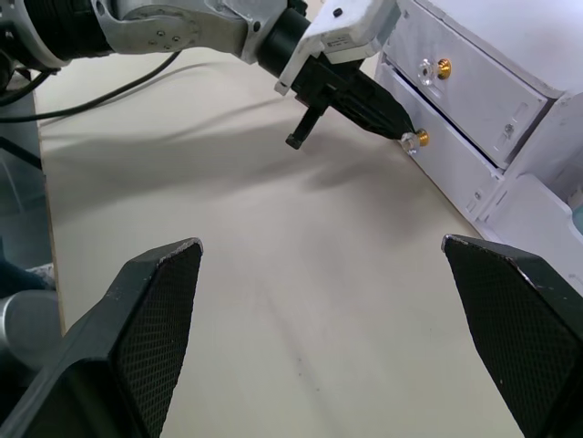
1. point [324, 262] further than 10cm from cam
A. Yes B. No
A
2. When you look at this picture and think about how far things are from the camera, which would you say is nearer, point [462, 282] or point [371, 112]?
A. point [462, 282] B. point [371, 112]
A
3. Estimate the distance from the camera to point [239, 145].
A. 7.4cm B. 32.7cm C. 12.1cm D. 19.9cm
B
4. Say the depth of point [336, 294].
A. 52.3cm B. 35.7cm C. 16.6cm D. 24.3cm
D
5. I want to know how far point [324, 262] is from point [167, 359].
A. 45.8cm B. 18.9cm C. 29.4cm
B
6. Work out how far point [281, 294] is from the camera's viewpoint.
A. 12.5cm B. 24.2cm
B
